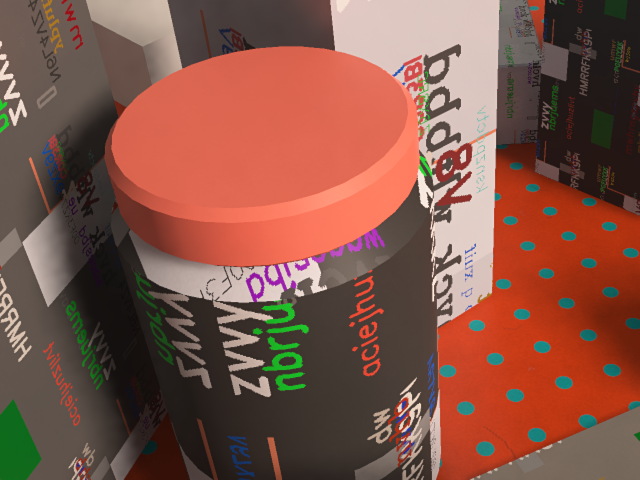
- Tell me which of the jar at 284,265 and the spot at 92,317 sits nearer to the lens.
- The jar at 284,265.
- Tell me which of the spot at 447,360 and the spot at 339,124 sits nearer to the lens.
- The spot at 339,124.
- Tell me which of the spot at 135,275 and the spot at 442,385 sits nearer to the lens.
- The spot at 135,275.
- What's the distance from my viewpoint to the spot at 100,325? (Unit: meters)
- About 0.252 metres.
